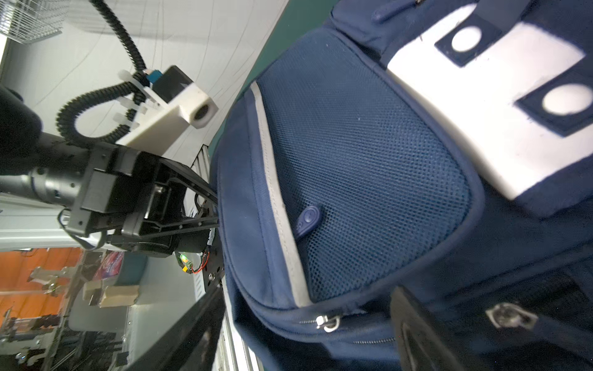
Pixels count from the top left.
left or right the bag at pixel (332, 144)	right
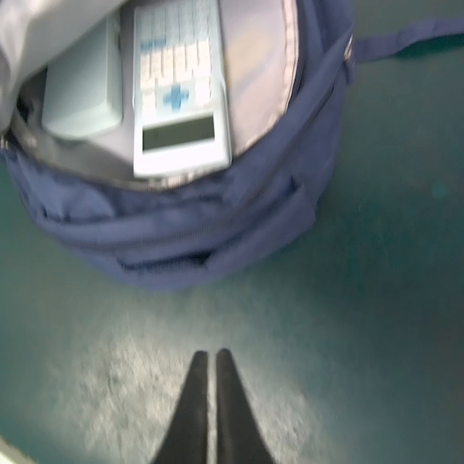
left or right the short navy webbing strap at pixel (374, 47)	right
